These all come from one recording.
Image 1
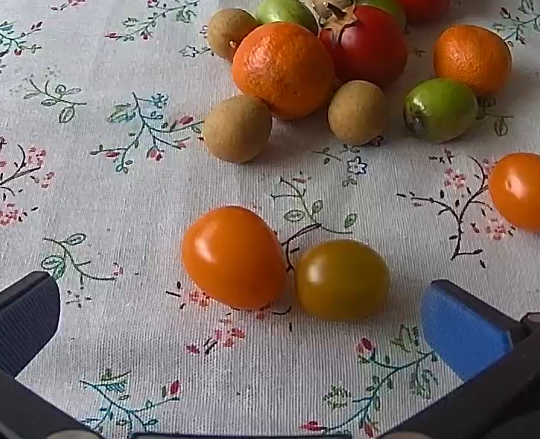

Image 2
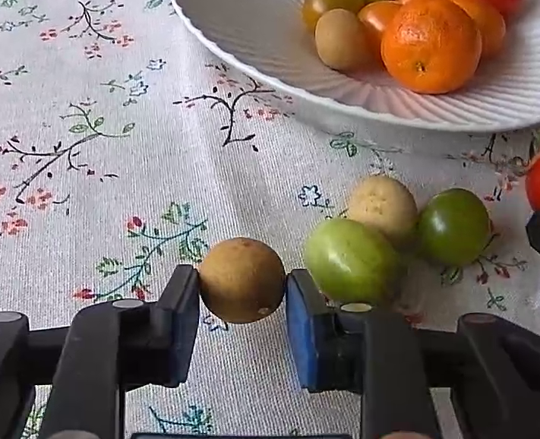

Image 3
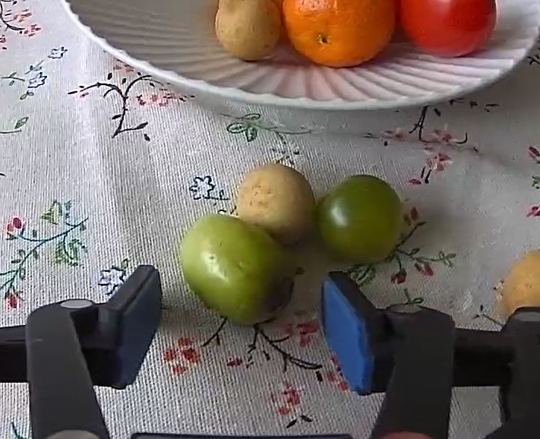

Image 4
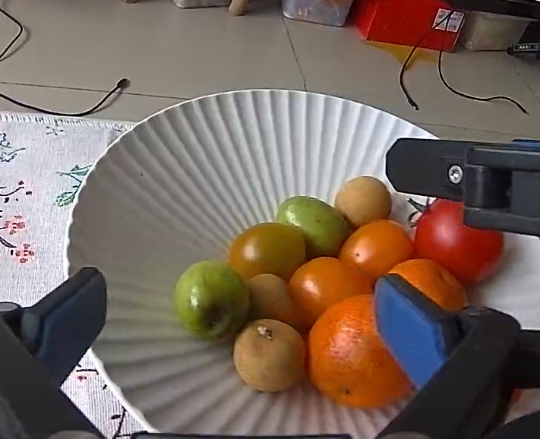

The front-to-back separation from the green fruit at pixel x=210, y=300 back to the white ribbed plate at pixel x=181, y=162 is 0.062 m.
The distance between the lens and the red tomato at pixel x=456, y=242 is 0.223 m.
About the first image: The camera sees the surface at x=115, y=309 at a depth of 0.190 m.
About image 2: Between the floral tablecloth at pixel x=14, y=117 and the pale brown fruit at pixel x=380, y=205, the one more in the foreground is the pale brown fruit.
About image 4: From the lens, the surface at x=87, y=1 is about 1.003 m away.
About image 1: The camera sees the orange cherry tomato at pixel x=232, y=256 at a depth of 0.178 m.
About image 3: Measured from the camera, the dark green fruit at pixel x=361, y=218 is 0.162 m away.
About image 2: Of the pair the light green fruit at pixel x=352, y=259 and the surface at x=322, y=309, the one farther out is the light green fruit at pixel x=352, y=259.
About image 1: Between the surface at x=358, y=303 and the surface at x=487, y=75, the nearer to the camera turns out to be the surface at x=358, y=303.
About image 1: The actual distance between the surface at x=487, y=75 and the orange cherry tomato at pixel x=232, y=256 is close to 0.138 m.
